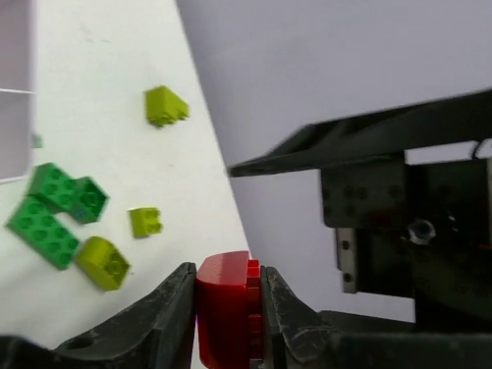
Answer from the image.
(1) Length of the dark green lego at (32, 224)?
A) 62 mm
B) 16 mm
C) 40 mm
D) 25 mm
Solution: A) 62 mm
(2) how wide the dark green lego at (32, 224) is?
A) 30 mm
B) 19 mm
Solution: A) 30 mm
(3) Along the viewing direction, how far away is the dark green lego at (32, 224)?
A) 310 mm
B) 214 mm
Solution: A) 310 mm
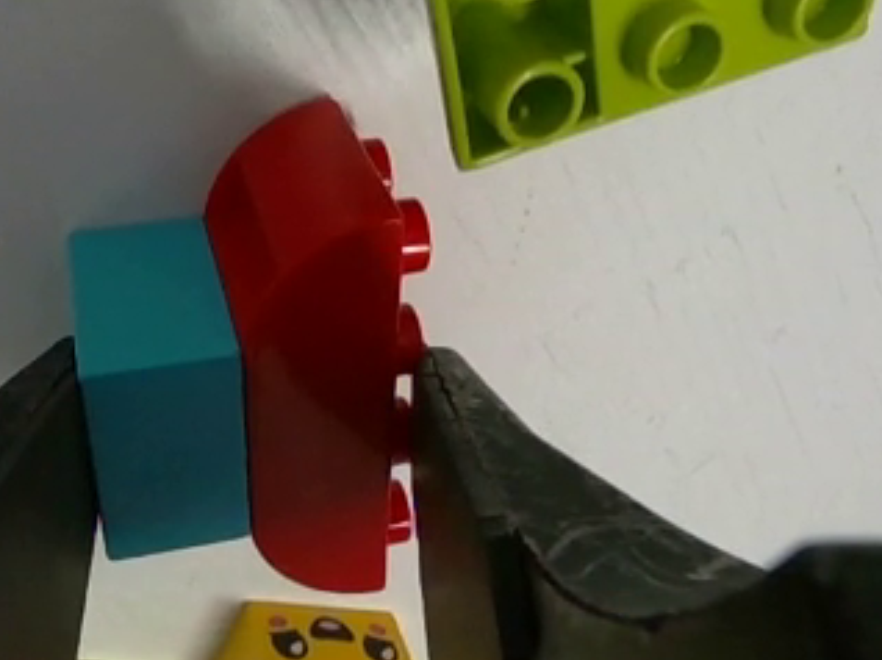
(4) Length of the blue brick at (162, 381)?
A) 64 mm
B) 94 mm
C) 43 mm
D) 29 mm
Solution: C) 43 mm
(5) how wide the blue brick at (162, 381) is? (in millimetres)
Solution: 19 mm
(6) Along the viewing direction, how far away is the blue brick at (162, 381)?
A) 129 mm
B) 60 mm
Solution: A) 129 mm
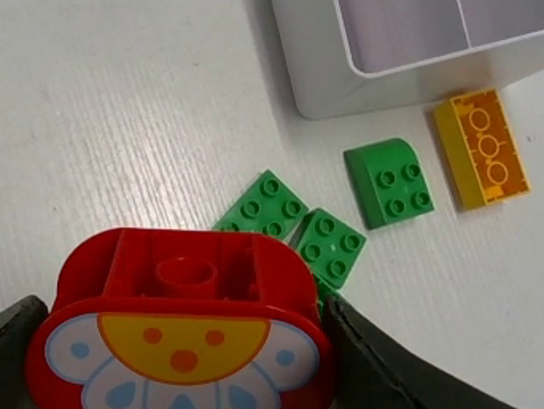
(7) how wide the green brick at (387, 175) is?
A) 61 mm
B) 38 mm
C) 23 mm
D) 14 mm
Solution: B) 38 mm
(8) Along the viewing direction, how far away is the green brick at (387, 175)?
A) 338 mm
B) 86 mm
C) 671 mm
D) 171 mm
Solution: A) 338 mm
